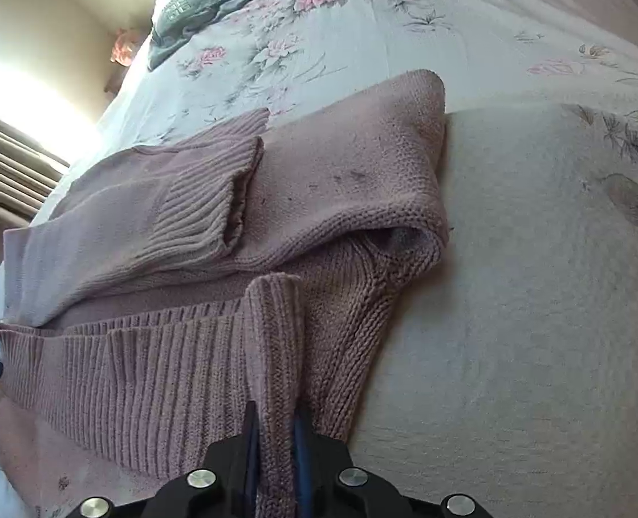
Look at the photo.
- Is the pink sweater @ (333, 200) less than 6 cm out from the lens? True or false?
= false
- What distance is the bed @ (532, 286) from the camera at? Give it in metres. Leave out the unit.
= 0.112
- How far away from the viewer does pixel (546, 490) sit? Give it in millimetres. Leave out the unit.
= 74
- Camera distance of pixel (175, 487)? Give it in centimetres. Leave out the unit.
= 6.1
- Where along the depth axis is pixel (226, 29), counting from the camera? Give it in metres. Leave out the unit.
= 0.767
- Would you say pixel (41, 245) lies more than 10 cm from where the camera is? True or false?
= true
